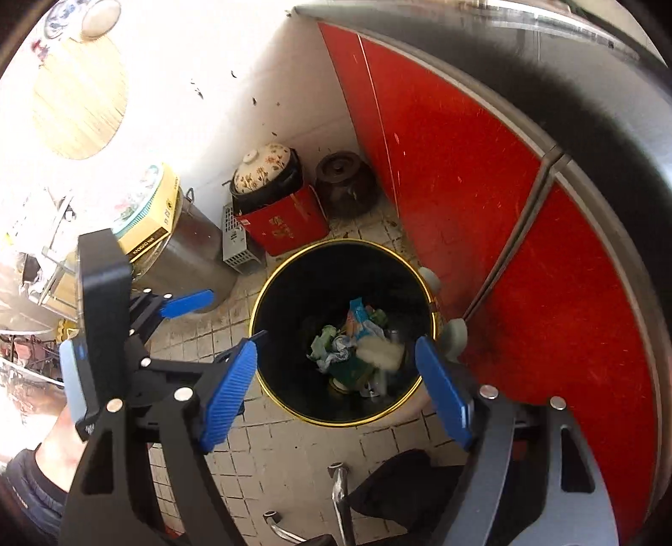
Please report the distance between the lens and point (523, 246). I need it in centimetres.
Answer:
approximately 17.2 cm
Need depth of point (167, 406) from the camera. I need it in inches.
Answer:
approximately 2.5 in
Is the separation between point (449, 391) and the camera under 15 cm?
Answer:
yes
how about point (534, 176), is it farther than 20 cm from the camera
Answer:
no
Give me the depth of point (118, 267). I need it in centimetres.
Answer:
approximately 8.5 cm
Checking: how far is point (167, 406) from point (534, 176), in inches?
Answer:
approximately 8.7 in
